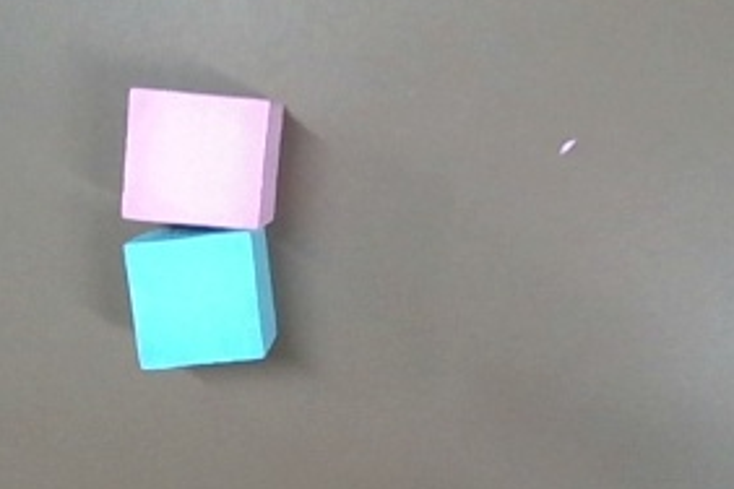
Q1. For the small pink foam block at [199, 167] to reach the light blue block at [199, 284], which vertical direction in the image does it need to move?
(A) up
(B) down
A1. B

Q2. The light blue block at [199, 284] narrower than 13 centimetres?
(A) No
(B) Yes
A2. B

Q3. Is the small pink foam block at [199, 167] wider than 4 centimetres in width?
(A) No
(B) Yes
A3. B

